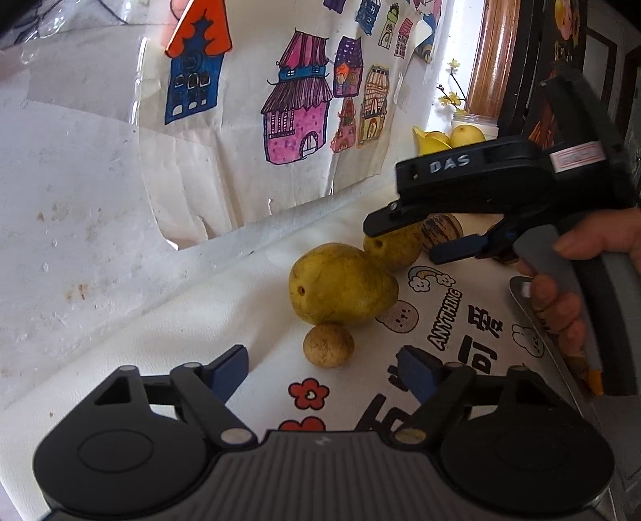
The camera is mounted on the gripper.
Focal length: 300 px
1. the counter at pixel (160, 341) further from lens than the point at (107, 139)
Yep.
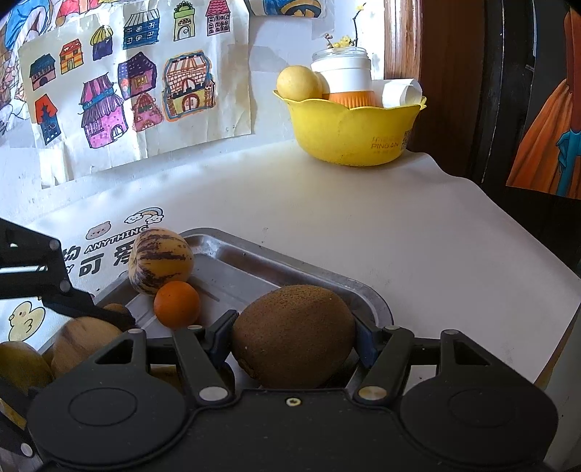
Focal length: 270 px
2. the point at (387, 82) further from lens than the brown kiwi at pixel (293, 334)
Yep.
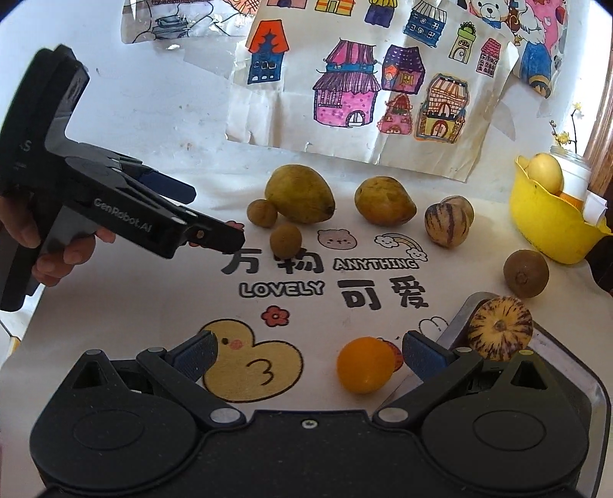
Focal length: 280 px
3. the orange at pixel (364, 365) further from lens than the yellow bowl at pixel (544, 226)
Nope.
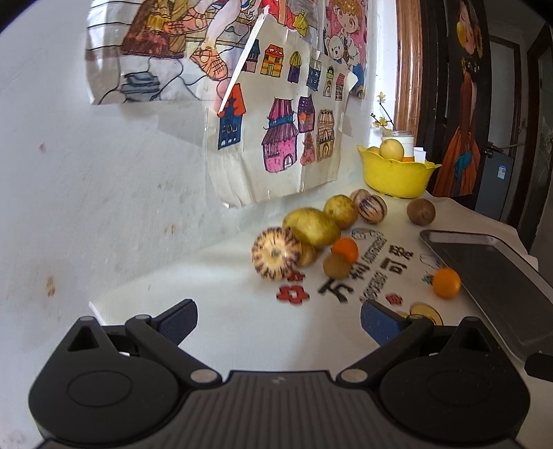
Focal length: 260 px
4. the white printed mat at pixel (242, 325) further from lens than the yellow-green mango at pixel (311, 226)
Nope.
